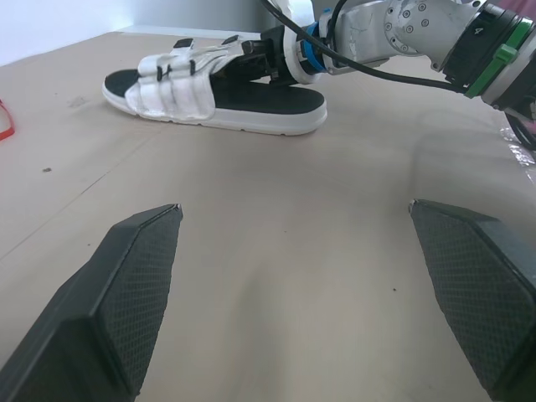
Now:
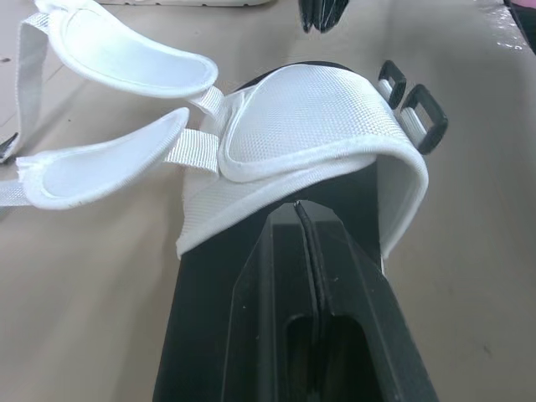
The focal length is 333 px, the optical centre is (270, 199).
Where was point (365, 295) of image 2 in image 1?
on the gripper
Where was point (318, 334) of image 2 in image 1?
moved
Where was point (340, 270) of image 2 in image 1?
on the gripper
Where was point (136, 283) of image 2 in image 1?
out of view
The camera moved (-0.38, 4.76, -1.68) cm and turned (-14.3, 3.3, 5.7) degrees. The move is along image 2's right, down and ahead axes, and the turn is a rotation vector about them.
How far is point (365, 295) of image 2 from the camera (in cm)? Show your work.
Same point in image 1: it moves with the camera, so can't triangulate
Depth by eye ~ 5.9 cm
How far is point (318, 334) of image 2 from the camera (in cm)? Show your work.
Same point in image 1: it moved, so can't triangulate
Depth by eye ~ 5.7 cm
